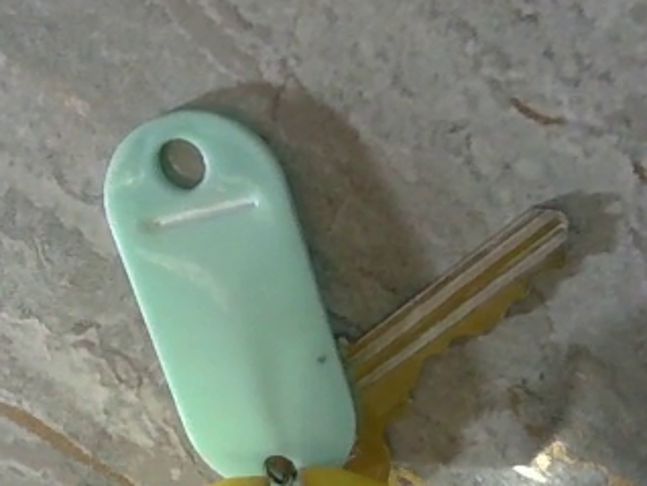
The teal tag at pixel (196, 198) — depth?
8.9 centimeters
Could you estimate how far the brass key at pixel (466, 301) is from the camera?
8.9 centimeters
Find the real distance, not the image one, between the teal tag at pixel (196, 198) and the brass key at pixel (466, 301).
3.2 centimeters
